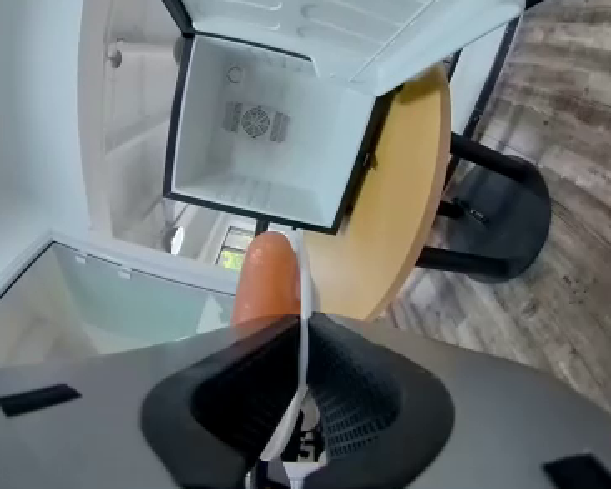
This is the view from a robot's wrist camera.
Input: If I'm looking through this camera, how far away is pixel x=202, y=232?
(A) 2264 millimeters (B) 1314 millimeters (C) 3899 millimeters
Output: C
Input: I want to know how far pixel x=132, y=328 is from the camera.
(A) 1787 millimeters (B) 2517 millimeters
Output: A
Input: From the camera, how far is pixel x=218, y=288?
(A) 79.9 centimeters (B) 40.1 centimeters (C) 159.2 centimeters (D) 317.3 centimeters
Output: C
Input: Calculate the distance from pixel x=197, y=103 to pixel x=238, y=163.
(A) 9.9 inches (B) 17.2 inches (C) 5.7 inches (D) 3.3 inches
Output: A
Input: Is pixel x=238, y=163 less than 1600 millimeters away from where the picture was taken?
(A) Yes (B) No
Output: A
